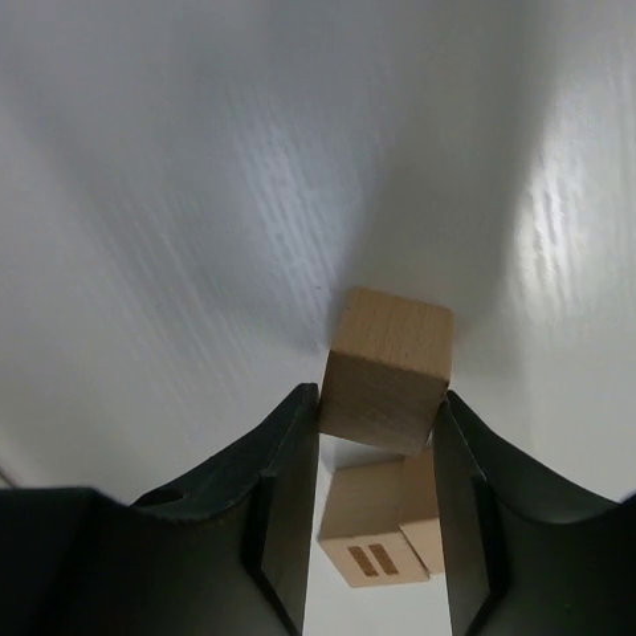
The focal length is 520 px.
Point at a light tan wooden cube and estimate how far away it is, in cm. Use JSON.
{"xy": [387, 378], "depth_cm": 12.9}
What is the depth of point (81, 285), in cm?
15.5
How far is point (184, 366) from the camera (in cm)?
16.9
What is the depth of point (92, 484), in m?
0.214
